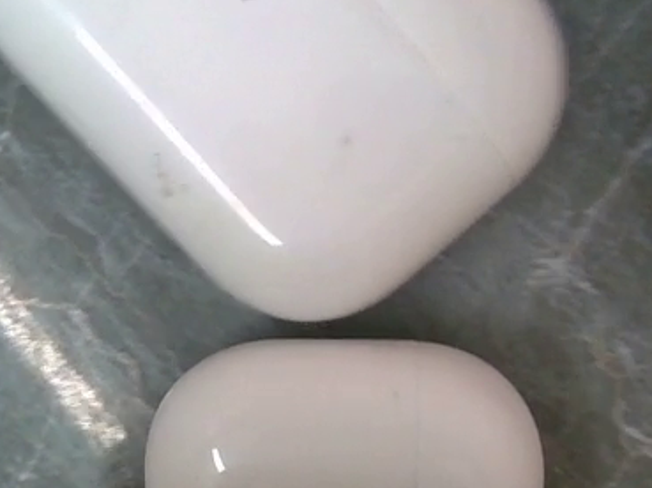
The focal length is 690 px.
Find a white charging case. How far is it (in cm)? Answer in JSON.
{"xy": [317, 101], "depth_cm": 6.7}
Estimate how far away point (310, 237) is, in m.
0.071
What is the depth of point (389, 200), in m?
0.071
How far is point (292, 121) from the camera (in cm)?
6.8
